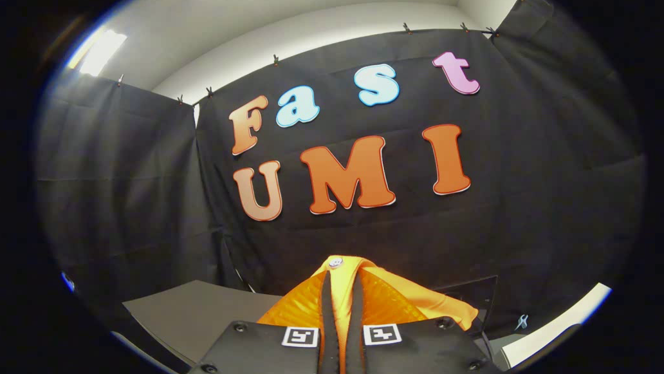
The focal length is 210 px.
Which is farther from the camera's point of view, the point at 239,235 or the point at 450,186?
the point at 239,235

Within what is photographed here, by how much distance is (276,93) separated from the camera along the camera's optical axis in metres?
0.99

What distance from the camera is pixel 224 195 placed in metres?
1.07

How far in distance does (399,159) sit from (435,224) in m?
0.34

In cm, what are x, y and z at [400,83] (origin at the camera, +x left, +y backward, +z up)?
(-31.4, -81.1, 55.1)

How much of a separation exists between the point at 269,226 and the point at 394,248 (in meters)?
0.59

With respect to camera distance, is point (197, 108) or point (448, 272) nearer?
point (448, 272)

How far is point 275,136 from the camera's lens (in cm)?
97.0

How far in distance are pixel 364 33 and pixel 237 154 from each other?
3.674 ft

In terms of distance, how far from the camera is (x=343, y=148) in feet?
2.86

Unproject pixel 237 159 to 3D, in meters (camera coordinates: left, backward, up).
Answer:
(0.517, -1.035, 0.168)

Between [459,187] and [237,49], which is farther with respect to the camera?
[237,49]

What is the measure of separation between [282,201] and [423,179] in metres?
0.63

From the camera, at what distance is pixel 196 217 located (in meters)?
0.97

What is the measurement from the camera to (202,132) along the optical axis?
3.686 ft

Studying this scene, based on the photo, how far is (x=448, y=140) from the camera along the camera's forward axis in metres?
0.75

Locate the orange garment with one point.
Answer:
(387, 302)

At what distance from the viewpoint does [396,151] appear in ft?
2.66
